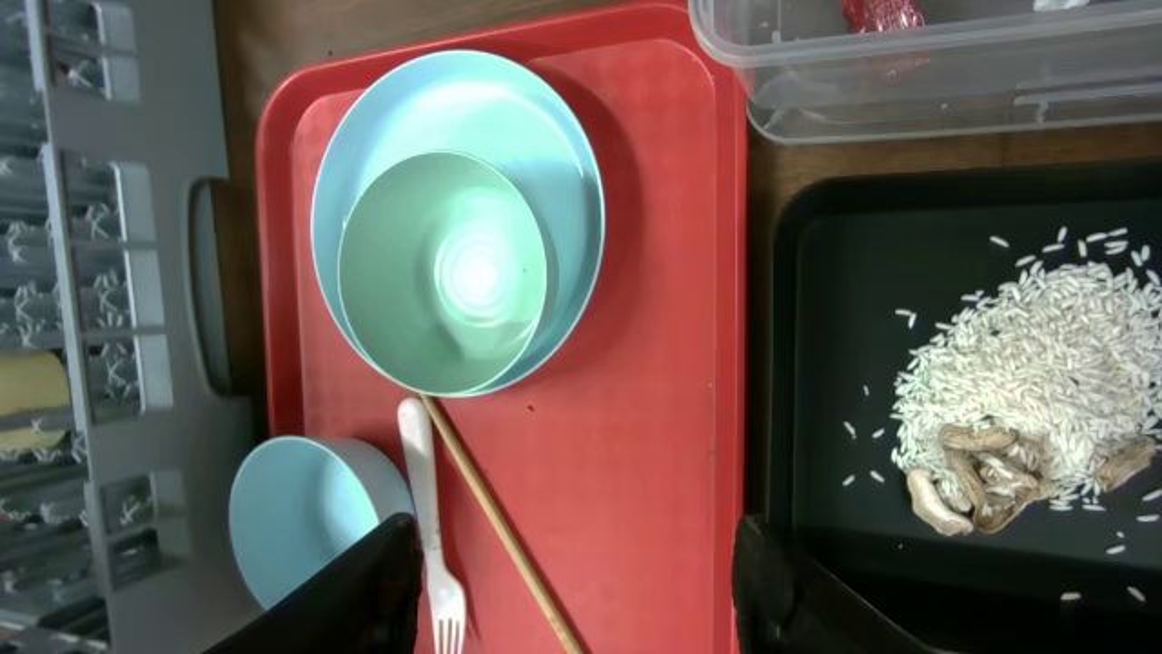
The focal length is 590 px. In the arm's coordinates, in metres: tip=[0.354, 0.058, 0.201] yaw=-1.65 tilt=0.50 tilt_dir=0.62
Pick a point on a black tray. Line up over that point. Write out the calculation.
Black tray: pixel (885, 247)
Spot straight below the gripper: (718, 376)
Error right in the image ≈ 0.072 m
Error up in the image ≈ 0.061 m
Image right, in the arm's axes = (cos(yaw), sin(yaw)) = (cos(-1.65), sin(-1.65)) = (-0.079, -0.997)
Image up, in the arm's axes = (-sin(yaw), cos(yaw)) = (0.997, -0.079)
Move = error right * image right + error up * image up = 0.072 * (-0.079, -0.997) + 0.061 * (0.997, -0.079) = (0.055, -0.077) m
Target = tip + move = (0.354, 0.058) + (0.055, -0.077) = (0.409, -0.019) m
Length of the move = sqrt(0.055^2 + (-0.077)^2) = 0.095 m
Already lined up (within 0.02 m)? 0.095 >= 0.02, so no
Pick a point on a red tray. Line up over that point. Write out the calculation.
Red tray: pixel (603, 444)
Spot straight below the gripper: (718, 376)
Error right in the image ≈ -0.060 m
Error up in the image ≈ -0.040 m
Image right, in the arm's axes = (cos(yaw), sin(yaw)) = (cos(-1.65), sin(-1.65)) = (-0.079, -0.997)
Image up, in the arm's axes = (-sin(yaw), cos(yaw)) = (0.997, -0.079)
Move = error right * image right + error up * image up = -0.060 * (-0.079, -0.997) + (-0.040) * (0.997, -0.079) = (-0.035, 0.063) m
Target = tip + move = (0.354, 0.058) + (-0.035, 0.063) = (0.319, 0.121) m
Length of the move = sqrt((-0.035)^2 + 0.063^2) = 0.072 m
Already lined up (within 0.02 m)? 0.072 >= 0.02, so no
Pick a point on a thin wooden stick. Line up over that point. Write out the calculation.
Thin wooden stick: pixel (538, 584)
Spot straight below the gripper: (718, 376)
Error right in the image ≈ -0.097 m
Error up in the image ≈ -0.124 m
Image right, in the arm's axes = (cos(yaw), sin(yaw)) = (cos(-1.65), sin(-1.65)) = (-0.079, -0.997)
Image up, in the arm's axes = (-sin(yaw), cos(yaw)) = (0.997, -0.079)
Move = error right * image right + error up * image up = -0.097 * (-0.079, -0.997) + (-0.124) * (0.997, -0.079) = (-0.116, 0.107) m
Target = tip + move = (0.354, 0.058) + (-0.116, 0.107) = (0.238, 0.165) m
Length of the move = sqrt((-0.116)^2 + 0.107^2) = 0.158 m
Already lined up (within 0.02 m)? 0.158 >= 0.02, so no
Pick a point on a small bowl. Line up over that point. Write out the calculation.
Small bowl: pixel (316, 491)
Spot straight below the gripper: (718, 376)
Error right in the image ≈ -0.258 m
Error up in the image ≈ -0.091 m
Image right, in the arm's axes = (cos(yaw), sin(yaw)) = (cos(-1.65), sin(-1.65)) = (-0.079, -0.997)
Image up, in the arm's axes = (-sin(yaw), cos(yaw)) = (0.997, -0.079)
Move = error right * image right + error up * image up = -0.258 * (-0.079, -0.997) + (-0.091) * (0.997, -0.079) = (-0.070, 0.264) m
Target = tip + move = (0.354, 0.058) + (-0.070, 0.264) = (0.284, 0.322) m
Length of the move = sqrt((-0.070)^2 + 0.264^2) = 0.273 m
Already lined up (within 0.02 m)? 0.273 >= 0.02, so no
